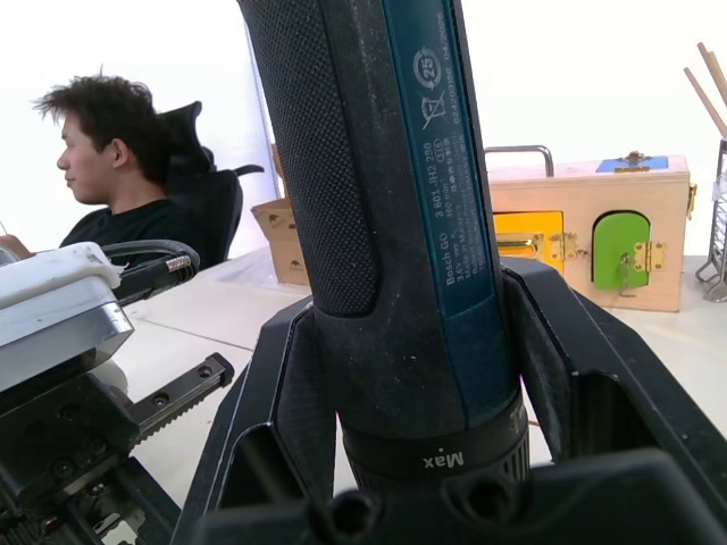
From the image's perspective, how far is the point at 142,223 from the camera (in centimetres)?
90.9

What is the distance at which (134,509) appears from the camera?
13.7 cm

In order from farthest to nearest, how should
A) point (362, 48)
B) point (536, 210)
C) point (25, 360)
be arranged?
point (536, 210) → point (25, 360) → point (362, 48)

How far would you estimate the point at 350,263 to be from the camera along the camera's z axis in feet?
0.240

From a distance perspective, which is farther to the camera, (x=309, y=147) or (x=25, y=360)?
(x=25, y=360)

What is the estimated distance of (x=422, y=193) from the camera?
6.8 centimetres

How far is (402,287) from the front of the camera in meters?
0.072

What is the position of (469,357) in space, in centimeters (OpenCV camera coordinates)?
(1.8, 1.5, 7.6)

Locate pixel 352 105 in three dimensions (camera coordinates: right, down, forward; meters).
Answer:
(-0.002, -0.024, 0.066)

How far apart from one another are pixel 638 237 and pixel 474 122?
357 millimetres

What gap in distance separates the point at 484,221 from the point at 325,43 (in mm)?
38

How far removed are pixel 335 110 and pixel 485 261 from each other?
35 millimetres

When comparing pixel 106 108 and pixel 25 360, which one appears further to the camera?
pixel 106 108

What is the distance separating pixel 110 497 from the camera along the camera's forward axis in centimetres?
13.9

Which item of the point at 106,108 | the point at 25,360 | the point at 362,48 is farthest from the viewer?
the point at 106,108

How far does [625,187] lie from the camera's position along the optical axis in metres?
0.361

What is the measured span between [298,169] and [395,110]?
0.061 ft

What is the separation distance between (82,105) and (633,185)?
990mm

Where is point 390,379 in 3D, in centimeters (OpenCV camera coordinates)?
(0.4, 1.9, 7.8)

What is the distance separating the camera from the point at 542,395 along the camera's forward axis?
2.70 inches

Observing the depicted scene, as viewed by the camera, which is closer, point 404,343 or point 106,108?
point 404,343

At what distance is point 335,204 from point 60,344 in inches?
2.98

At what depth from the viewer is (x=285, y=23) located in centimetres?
6.5
